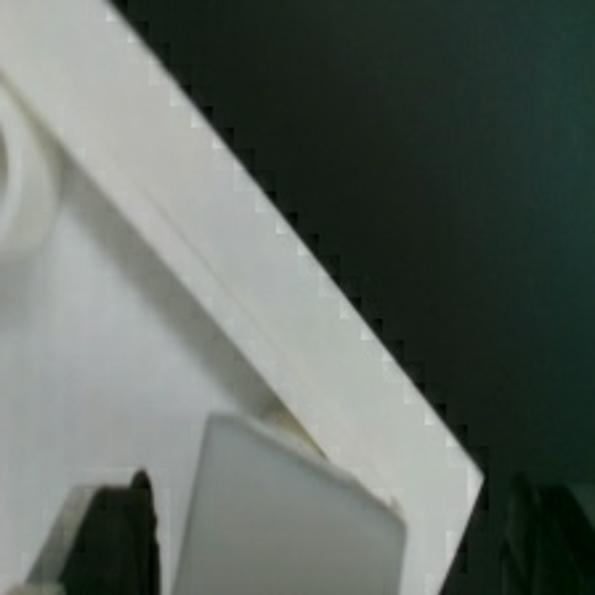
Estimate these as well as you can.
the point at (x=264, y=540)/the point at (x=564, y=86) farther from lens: point at (x=564, y=86)
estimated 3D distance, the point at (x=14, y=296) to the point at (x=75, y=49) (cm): 5.9
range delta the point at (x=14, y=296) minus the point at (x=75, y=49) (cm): 2.6
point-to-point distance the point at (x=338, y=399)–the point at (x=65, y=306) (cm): 9.6
